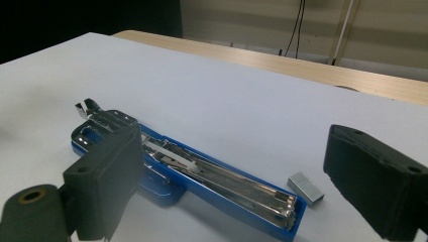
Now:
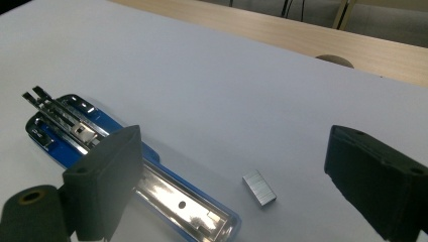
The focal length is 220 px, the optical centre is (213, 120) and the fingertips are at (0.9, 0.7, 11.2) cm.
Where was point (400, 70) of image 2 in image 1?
[404, 96]
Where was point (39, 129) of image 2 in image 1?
[85, 138]
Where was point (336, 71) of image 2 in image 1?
[343, 93]
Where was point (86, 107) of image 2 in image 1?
[129, 120]
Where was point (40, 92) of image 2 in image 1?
[90, 104]
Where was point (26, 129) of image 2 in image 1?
[72, 138]
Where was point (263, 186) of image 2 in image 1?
[310, 185]
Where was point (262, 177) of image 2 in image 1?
[307, 177]
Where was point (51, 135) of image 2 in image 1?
[98, 142]
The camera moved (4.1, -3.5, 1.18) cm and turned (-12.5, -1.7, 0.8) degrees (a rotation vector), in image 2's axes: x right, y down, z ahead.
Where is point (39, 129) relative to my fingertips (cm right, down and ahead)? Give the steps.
Match in image 1: (85, 138)
Lens distortion: small
Without the rotation = (85, 138) rotated by (12.5, 1.7, -0.8) degrees = (93, 92)
Disparity in x = 93 − 39 = 54 px
Pixels from centre = 93 − 213 = -120 px
Depth = (focal length × move right − pixels from centre × move ahead) ÷ disparity = (220 × 4.1 − (-120) × 1.18) ÷ 54 = (902 − (-141.6)) ÷ 54 = 1043.6 ÷ 54 = 19.3 cm
Right of the camera = (x − centre x) × depth ÷ focal length = (39 − 213) × 19.3 ÷ 220 = -15.3 cm
Down from the camera = (y − centre y) × depth ÷ focal length = (129 − 120) × 19.3 ÷ 220 = 0.8 cm
From the fingertips = (right, down, depth) − fingertips = (-15.3, 0.8, 19.3) − (0.9, 0.7, 11.2) = (-16.2, 0.1, 8.1) cm
Between the fingers? no
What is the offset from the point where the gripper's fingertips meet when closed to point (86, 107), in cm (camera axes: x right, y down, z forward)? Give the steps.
Match in image 1: (129, 120)
Lens distortion: small
Without the rotation = (129, 120) rotated by (12.5, 1.7, -0.8) degrees = (134, 73)
Disparity in x = 134 − 86 = 48 px
Pixels from centre = 134 − 213 = -79 px
Depth = (focal length × move right − pixels from centre × move ahead) ÷ disparity = (220 × 4.1 − (-79) × 1.18) ÷ 48 = (902 − (-93.22)) ÷ 48 = 995.22 ÷ 48 = 20.7 cm
Right of the camera ≈ -12.1 cm
Down from the camera ≈ -1.3 cm
From the fingertips = (right, down, depth) − fingertips = (-12.1, -1.3, 20.7) − (0.9, 0.7, 11.2) = (-13.0, -2.0, 9.5) cm
Between the fingers? no
